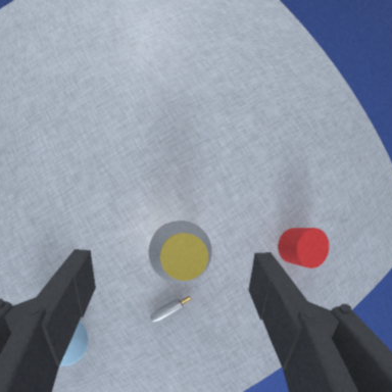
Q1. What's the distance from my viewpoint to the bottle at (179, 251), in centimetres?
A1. 16.2

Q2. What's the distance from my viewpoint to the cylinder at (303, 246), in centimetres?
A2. 23.3

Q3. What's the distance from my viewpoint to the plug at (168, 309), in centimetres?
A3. 24.0

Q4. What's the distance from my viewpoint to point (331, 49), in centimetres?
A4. 114.5

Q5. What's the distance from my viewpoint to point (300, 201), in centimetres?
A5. 28.4

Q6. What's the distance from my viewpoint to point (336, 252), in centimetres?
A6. 28.4

